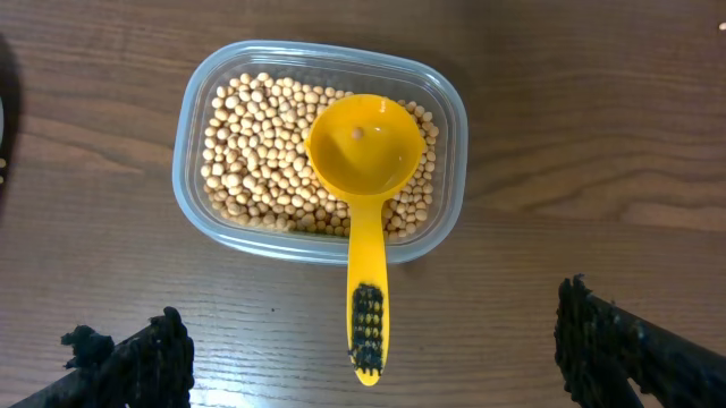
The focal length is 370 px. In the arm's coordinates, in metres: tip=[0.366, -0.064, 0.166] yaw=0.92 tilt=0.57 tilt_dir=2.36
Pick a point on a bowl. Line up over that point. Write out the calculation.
Bowl: at (359, 71)
Where the gripper would land: (344, 294)
Offset right in the image ~ 0.008 m
Offset up in the image ~ 0.130 m
Image right, in the arm's axes = (cos(yaw), sin(yaw)) = (cos(0.92), sin(0.92)) = (0.606, 0.796)
Image up, in the arm's axes = (-sin(yaw), cos(yaw)) = (-0.796, 0.606)
Move = offset right * image right + offset up * image up = 0.008 * (0.606, 0.796) + 0.130 * (-0.796, 0.606) = (-0.099, 0.085) m
Goal = tip + move = (0.366, -0.064) + (-0.099, 0.085) = (0.267, 0.021) m
Distance to move = sqrt((-0.099)**2 + 0.085**2) = 0.130 m
Already lined up (within 0.02 m)? 0.130 >= 0.02, so no
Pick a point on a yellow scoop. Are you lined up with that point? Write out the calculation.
Yellow scoop: at (364, 143)
Where the gripper would land: (344, 294)
Offset right in the image ~ 0.012 m
Offset up in the image ~ 0.090 m
Image right, in the arm's axes = (cos(yaw), sin(yaw)) = (cos(0.92), sin(0.92)) = (0.606, 0.796)
Image up, in the arm's axes = (-sin(yaw), cos(yaw)) = (-0.796, 0.606)
Move = offset right * image right + offset up * image up = 0.012 * (0.606, 0.796) + 0.090 * (-0.796, 0.606) = (-0.064, 0.064) m
Goal = tip + move = (0.366, -0.064) + (-0.064, 0.064) = (0.302, 0.000) m
Distance to move = sqrt((-0.064)**2 + 0.064**2) = 0.091 m
Lined up (within 0.02 m)? 0.091 >= 0.02, so no
